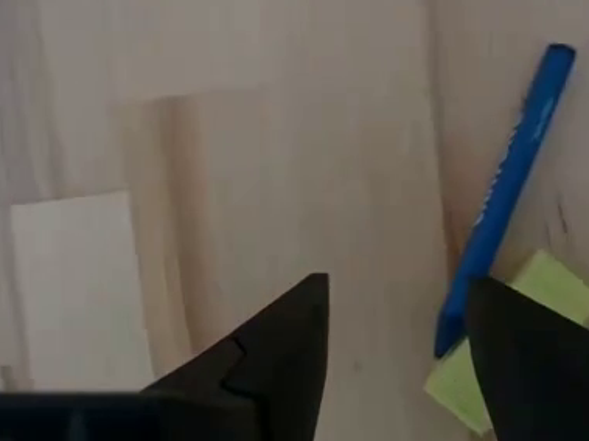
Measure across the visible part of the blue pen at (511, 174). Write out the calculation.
True size: about 9.1 cm
Opposite edges: (437, 358), (564, 45)
Size in the image = sqrt((564 - 437)^2 + (358 - 45)^2) = 338 px
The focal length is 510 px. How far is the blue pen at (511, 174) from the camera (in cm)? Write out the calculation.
Distance = focal length * true size / size in the image = 510 * 9.1 / 338 = 13.7 cm
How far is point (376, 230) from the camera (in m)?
0.144
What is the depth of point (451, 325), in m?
0.139
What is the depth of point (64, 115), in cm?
15.4
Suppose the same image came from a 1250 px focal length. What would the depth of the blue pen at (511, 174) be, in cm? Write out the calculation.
Distance = focal length * true size / size in the image = 1250 * 9.1 / 338 = 33.7 cm
